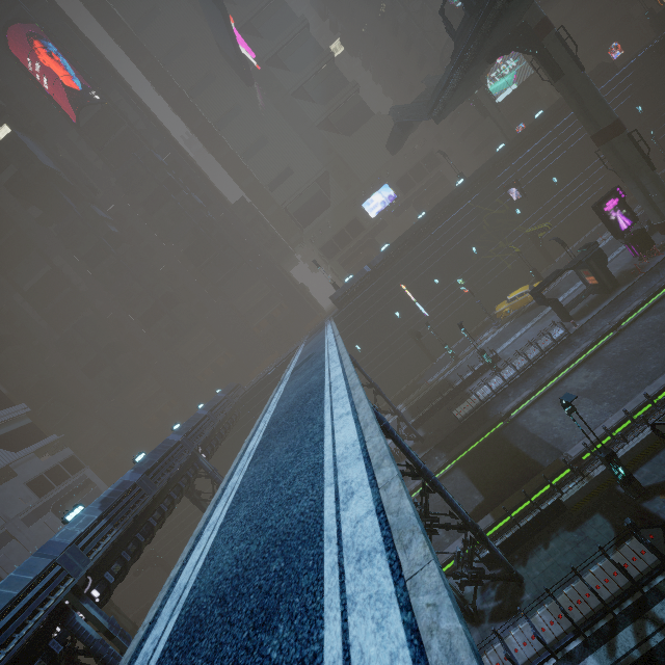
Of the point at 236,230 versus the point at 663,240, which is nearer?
the point at 663,240

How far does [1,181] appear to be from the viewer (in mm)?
51469

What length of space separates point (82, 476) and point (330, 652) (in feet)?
193

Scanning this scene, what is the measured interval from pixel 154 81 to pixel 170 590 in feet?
230

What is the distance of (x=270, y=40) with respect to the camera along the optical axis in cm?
5094

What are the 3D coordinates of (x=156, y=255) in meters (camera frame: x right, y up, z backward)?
(-28.17, 12.38, -53.19)

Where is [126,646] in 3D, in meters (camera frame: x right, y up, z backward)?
(-8.96, -13.66, -14.45)

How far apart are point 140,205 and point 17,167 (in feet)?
51.8

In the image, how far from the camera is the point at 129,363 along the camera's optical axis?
50.9 meters

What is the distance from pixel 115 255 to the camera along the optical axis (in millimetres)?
49188

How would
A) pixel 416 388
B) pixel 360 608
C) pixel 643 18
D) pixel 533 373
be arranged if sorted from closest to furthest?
1. pixel 360 608
2. pixel 533 373
3. pixel 416 388
4. pixel 643 18

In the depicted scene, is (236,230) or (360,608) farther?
(236,230)

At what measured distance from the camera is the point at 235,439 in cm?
4056

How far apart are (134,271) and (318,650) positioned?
187 ft

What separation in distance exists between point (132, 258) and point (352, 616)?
57.1m

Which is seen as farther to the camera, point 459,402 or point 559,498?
point 459,402

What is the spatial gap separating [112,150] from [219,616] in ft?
212

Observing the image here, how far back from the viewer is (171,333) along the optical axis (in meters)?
50.6

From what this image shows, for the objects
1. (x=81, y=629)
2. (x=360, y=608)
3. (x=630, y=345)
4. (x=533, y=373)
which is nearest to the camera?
(x=360, y=608)

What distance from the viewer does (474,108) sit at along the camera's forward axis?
157 ft

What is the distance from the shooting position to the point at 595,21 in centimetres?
4822

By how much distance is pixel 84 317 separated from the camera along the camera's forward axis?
50.4m

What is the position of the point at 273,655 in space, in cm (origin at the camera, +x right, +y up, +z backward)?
(-51, -281, -290)
